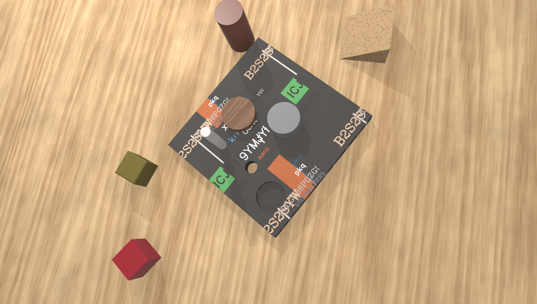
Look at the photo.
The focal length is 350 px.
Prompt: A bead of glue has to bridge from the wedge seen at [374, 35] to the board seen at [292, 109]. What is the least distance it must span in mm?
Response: 41

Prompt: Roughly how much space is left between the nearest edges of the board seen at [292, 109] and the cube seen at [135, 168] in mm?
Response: 30

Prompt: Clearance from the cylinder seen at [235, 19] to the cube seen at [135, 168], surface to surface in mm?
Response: 185

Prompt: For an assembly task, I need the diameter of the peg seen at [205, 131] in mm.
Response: 11

